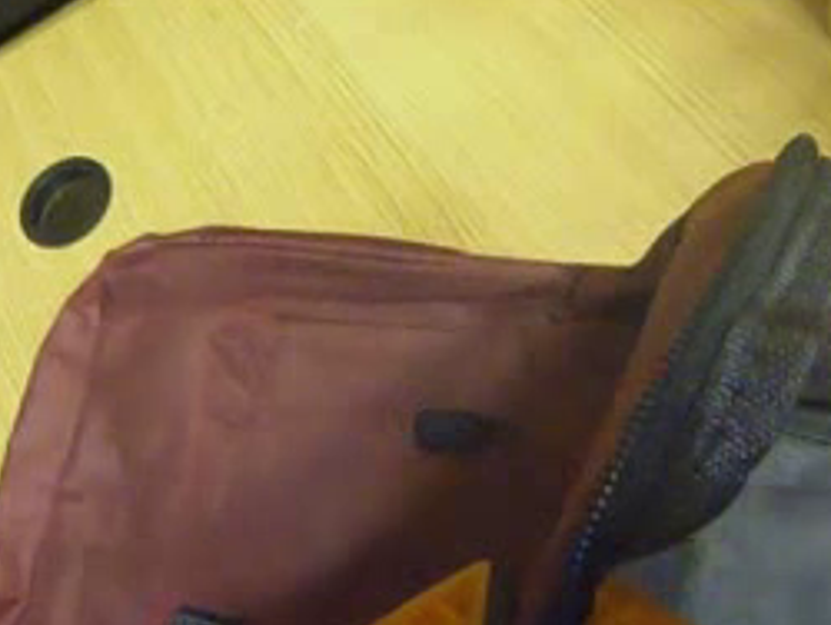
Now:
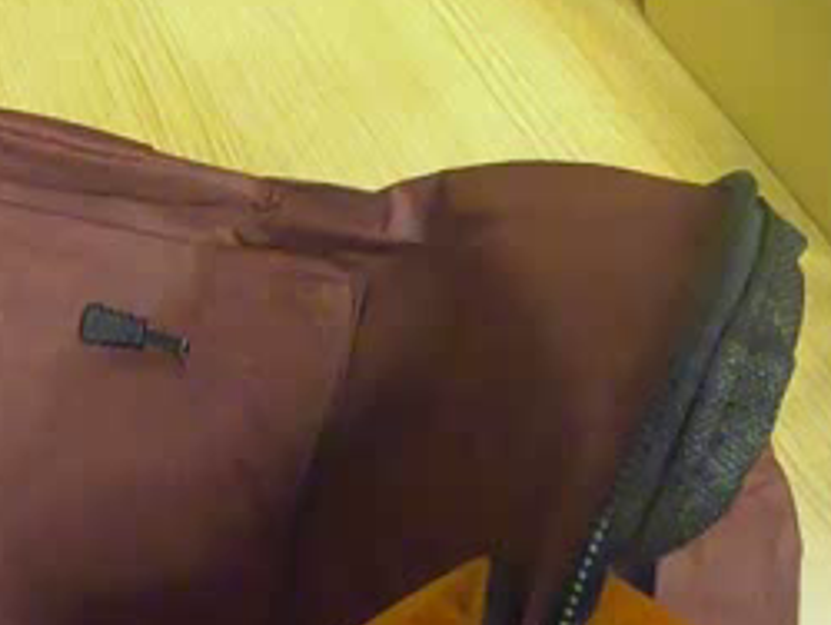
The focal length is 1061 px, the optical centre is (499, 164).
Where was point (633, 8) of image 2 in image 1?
[820, 33]
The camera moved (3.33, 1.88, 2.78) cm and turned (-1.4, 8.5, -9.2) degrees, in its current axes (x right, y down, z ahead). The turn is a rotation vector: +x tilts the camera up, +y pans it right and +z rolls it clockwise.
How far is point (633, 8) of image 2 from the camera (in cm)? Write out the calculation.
In image 1: (820, 33)
Lens distortion: too large to triangulate
Depth by eye ≈ 51.3 cm
